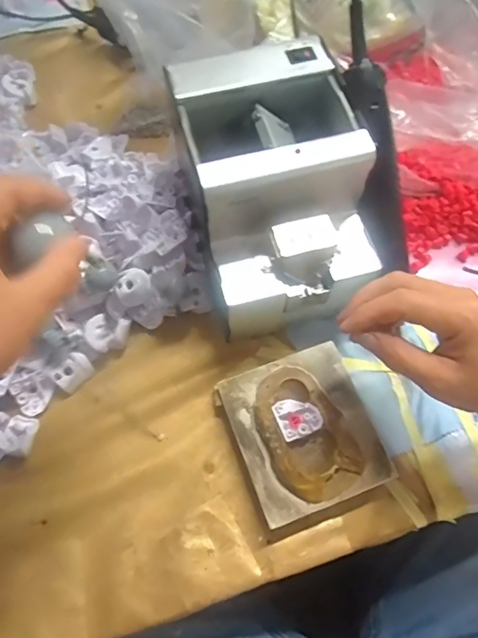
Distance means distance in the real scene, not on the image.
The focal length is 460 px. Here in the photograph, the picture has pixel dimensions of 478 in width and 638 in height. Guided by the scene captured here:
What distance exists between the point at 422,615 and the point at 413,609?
0.011m

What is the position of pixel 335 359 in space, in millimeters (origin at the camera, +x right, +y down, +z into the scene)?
(79, 33, 379)

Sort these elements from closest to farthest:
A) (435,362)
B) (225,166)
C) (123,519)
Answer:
(435,362), (225,166), (123,519)

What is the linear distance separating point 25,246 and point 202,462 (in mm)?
218

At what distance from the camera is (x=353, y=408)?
366mm

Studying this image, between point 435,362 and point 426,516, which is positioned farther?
point 426,516

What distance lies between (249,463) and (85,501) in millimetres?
130

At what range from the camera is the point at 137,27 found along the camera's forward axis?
0.398 meters

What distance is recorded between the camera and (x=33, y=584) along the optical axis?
1.107 ft

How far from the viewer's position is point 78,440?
1.215ft

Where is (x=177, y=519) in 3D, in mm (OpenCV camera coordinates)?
(-47, 152, 352)

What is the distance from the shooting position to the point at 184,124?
1.100 ft

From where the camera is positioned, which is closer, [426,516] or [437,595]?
[426,516]

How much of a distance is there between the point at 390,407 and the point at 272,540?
14.0 cm

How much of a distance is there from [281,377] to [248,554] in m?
0.133

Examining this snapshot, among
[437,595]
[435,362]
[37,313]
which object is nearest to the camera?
[37,313]

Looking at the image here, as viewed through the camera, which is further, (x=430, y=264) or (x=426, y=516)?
(x=430, y=264)

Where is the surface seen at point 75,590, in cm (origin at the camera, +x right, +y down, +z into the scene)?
(-11.8, 19.7, 33.7)

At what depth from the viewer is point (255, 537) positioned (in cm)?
34.8

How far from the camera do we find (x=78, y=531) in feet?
1.147

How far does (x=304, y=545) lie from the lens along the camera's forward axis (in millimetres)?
347

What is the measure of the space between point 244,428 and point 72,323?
0.556ft

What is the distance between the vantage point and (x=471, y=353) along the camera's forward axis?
0.848 feet
